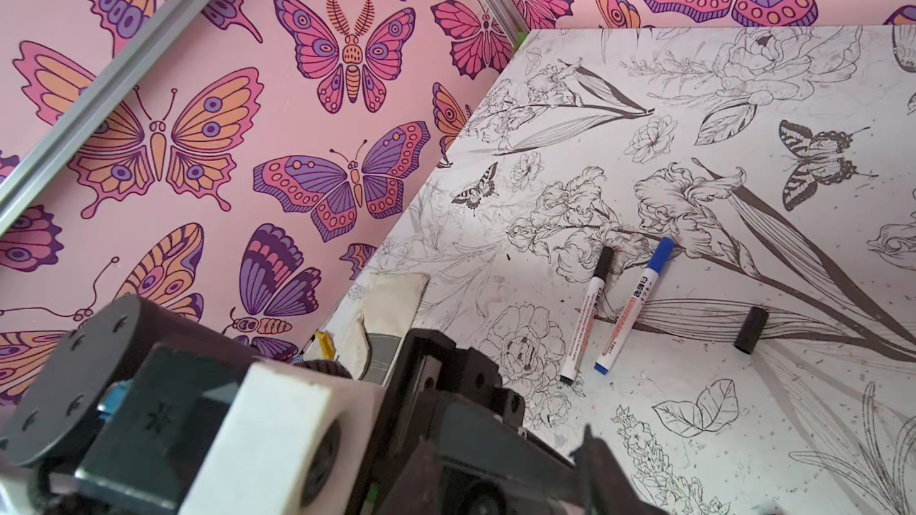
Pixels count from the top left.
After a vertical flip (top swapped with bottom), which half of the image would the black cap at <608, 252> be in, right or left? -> right
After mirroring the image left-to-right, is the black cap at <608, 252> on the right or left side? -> left
